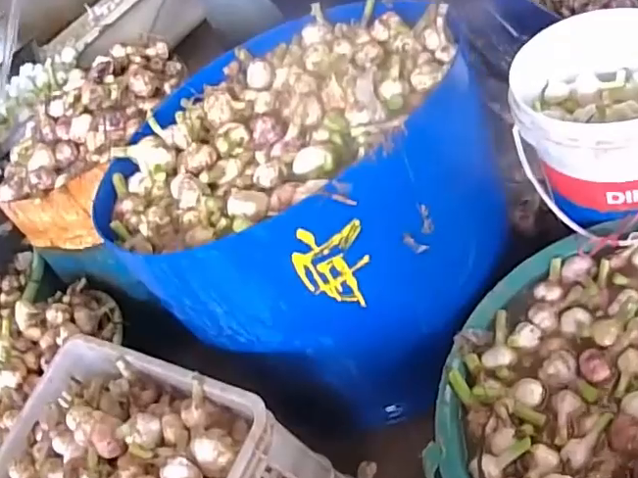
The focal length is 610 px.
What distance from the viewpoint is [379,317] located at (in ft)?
2.502

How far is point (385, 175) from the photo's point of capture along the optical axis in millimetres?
664

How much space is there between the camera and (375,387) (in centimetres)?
85.8

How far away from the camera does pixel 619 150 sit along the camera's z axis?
0.695 metres

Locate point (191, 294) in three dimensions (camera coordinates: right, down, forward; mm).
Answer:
(-161, 70, 752)

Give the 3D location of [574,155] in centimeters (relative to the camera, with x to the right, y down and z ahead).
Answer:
(32.9, -10.8, 72.9)

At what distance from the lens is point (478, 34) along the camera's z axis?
130.1 cm

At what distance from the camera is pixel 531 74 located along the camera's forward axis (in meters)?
0.853

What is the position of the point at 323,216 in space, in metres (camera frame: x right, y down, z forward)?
(0.005, -0.025, 0.668)

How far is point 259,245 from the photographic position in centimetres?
67.9

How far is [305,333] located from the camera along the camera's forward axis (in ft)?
2.519

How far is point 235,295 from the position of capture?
0.731m
